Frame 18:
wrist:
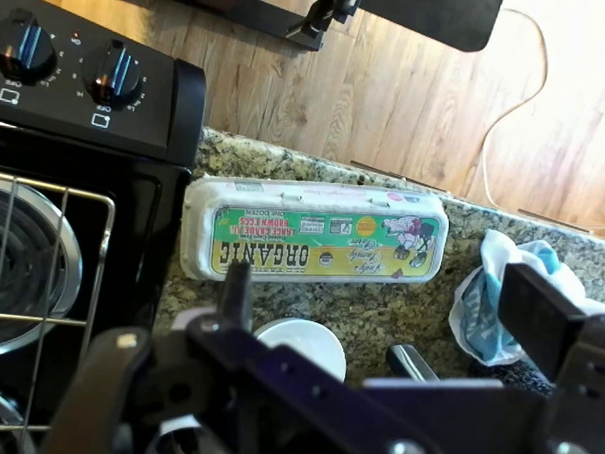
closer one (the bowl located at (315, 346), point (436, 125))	bowl located at (315, 346)
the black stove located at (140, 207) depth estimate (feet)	1.5
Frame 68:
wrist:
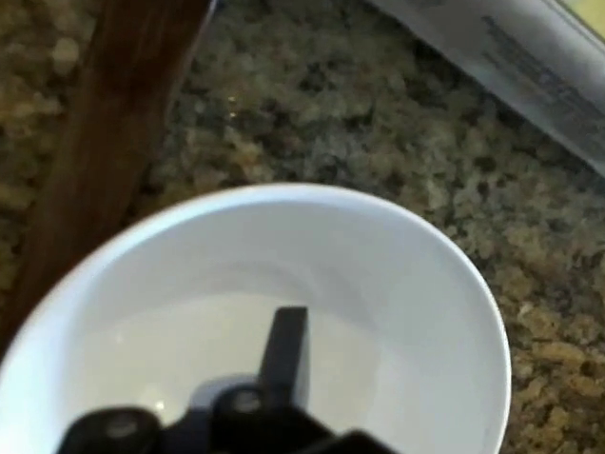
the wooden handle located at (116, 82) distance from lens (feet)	0.6
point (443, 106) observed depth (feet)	0.7
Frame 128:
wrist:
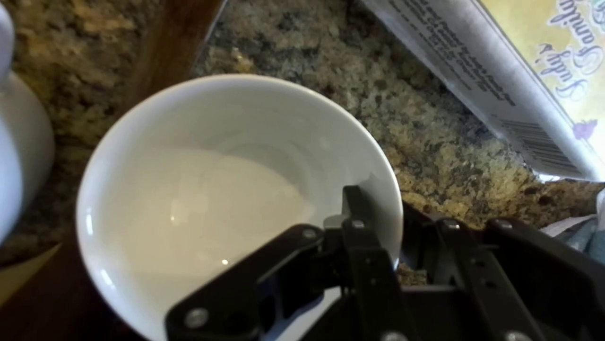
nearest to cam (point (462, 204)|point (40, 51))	point (40, 51)
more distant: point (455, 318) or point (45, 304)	point (45, 304)
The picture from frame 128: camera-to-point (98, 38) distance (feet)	0.5
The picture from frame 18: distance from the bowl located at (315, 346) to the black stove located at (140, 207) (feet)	0.8
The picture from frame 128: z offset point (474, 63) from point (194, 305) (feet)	0.2
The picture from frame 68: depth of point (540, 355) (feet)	0.9
